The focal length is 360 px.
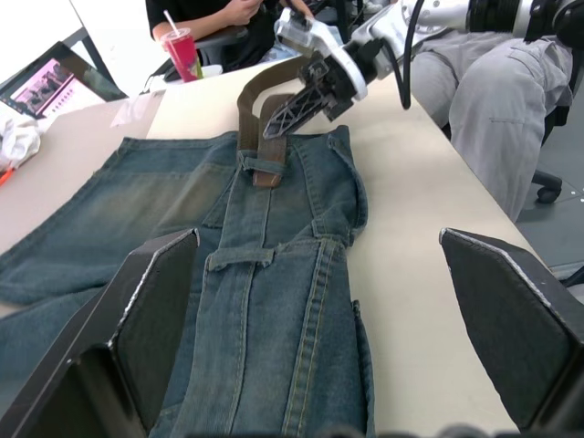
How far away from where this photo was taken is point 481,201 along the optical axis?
305 mm

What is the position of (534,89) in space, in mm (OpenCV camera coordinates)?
(471, -251, 694)

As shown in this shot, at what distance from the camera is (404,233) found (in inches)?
11.76

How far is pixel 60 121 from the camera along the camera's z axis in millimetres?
682

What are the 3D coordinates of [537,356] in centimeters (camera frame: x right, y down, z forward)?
(4.4, 2.5, 6.4)

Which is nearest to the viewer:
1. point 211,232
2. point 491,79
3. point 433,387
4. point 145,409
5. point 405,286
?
point 145,409

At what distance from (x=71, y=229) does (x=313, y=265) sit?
0.305 m

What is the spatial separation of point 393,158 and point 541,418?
33.0cm

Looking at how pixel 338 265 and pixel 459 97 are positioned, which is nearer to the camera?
pixel 338 265

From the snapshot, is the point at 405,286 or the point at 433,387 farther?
the point at 405,286

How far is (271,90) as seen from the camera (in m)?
0.553

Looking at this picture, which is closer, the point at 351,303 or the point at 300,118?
the point at 351,303

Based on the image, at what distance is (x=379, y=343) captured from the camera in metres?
0.237

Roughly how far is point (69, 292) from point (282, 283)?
212mm

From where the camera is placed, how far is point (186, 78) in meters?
1.084

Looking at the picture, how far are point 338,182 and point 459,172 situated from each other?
11.3cm

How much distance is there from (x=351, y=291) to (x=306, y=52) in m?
0.240

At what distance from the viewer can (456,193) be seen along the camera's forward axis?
31.7cm

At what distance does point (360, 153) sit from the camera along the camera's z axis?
39.3 centimetres

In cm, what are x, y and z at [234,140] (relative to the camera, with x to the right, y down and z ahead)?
(-7.3, -9.9, 45.5)

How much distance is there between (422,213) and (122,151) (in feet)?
1.382

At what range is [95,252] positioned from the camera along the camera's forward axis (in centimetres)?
36.7

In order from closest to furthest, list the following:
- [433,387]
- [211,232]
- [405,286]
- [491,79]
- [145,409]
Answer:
[145,409] → [433,387] → [405,286] → [211,232] → [491,79]
